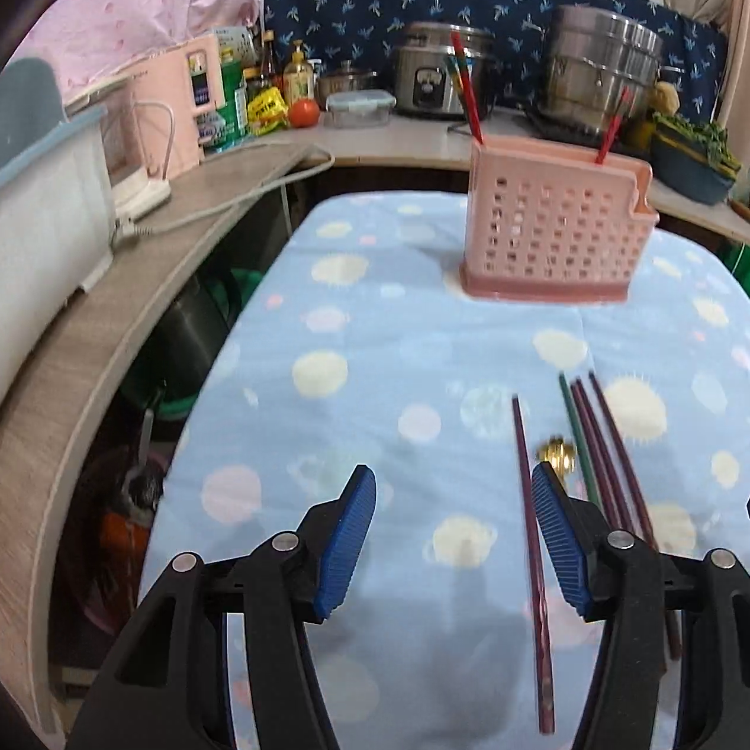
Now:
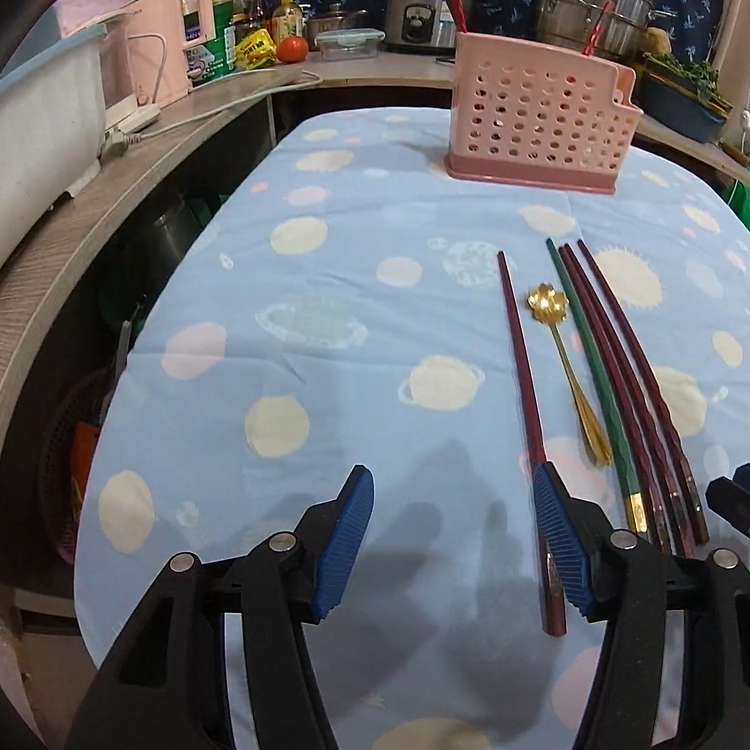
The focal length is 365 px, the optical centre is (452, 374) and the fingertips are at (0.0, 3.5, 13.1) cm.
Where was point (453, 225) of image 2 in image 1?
[469, 364]
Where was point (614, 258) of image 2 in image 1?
[623, 390]
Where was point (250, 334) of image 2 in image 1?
[282, 483]
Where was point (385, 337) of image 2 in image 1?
[409, 498]
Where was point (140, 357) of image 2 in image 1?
[178, 490]
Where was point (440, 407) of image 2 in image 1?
[459, 565]
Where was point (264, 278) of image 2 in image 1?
[290, 422]
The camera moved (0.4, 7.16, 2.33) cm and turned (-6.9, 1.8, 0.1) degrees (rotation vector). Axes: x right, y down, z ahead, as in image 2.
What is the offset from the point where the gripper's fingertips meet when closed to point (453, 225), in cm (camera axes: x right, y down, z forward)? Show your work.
Same point in image 1: (469, 364)
Lens distortion: too large to triangulate
Estimated depth ~ 26.7 cm
Right of the camera ~ 0.1 cm
Down from the camera ~ -11.6 cm
From the fingertips = (right, down, depth) - fingertips = (0.1, -11.6, 26.7) - (0.0, 3.5, 13.1) = (0.1, -15.1, 13.6) cm
Between the fingers? no
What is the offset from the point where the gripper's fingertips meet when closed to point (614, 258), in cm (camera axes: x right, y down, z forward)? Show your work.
Same point in image 1: (623, 390)
Lens distortion: too large to triangulate
Estimated depth ~ 26.6 cm
Right of the camera ~ 13.3 cm
Down from the camera ~ -9.4 cm
From the fingertips = (right, down, depth) - fingertips = (13.3, -9.4, 26.6) - (0.0, 3.5, 13.1) = (13.3, -12.9, 13.5) cm
Between the fingers? no
